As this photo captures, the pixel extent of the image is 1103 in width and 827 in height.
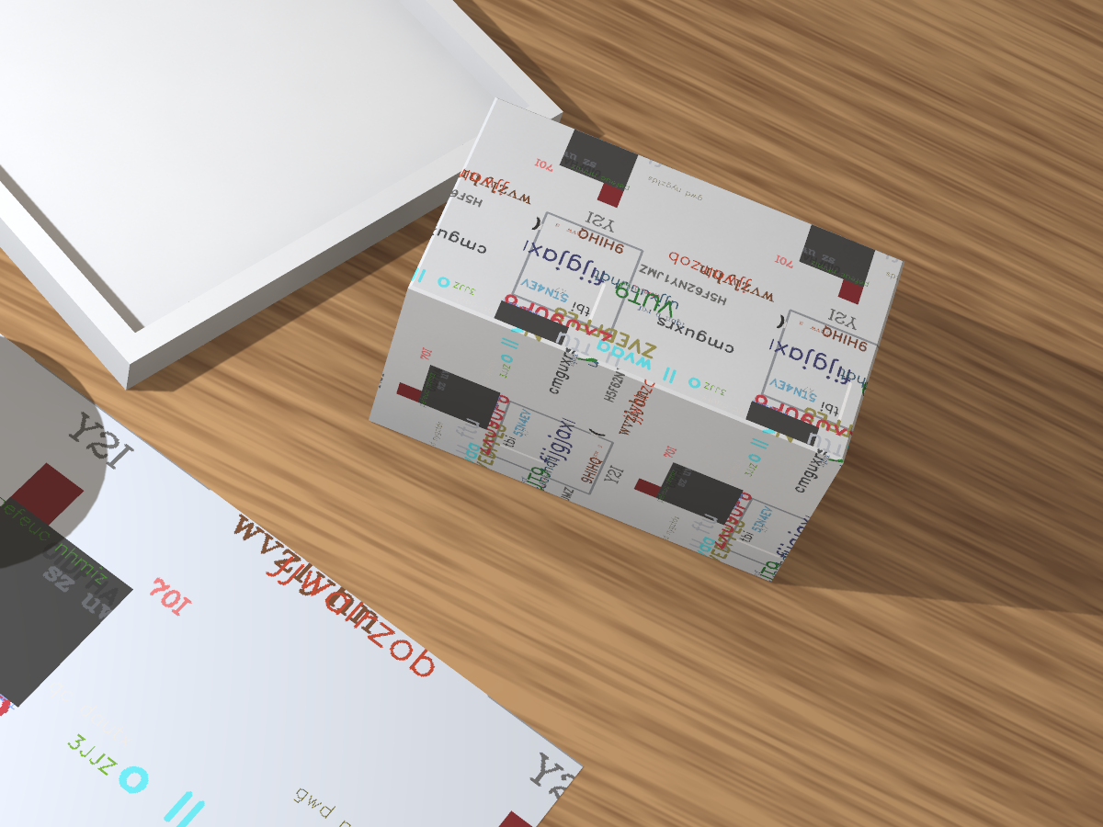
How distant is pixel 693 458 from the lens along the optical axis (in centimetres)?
69.1

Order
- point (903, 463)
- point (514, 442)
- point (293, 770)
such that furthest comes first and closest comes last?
1. point (903, 463)
2. point (514, 442)
3. point (293, 770)

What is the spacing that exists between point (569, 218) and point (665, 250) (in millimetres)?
28

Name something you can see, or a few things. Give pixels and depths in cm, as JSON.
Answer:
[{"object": "box", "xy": [637, 341], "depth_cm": 67.8}]

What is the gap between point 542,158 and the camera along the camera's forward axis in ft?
2.312

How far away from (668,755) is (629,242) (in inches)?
5.62

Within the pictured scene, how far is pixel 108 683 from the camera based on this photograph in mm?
665

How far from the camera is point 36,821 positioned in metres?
0.640

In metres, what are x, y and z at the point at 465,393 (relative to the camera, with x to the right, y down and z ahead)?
(-0.024, -0.006, 0.701)

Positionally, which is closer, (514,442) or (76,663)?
(76,663)

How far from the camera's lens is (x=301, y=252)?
29.02 inches

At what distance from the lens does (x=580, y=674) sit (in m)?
0.697

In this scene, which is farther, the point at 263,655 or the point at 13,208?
the point at 13,208

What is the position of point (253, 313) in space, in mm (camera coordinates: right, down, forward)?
(-88, -29, 737)

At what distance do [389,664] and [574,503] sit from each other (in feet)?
0.257

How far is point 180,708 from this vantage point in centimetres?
66.5

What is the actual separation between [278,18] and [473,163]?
13.1 cm

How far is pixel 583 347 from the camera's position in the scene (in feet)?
2.206
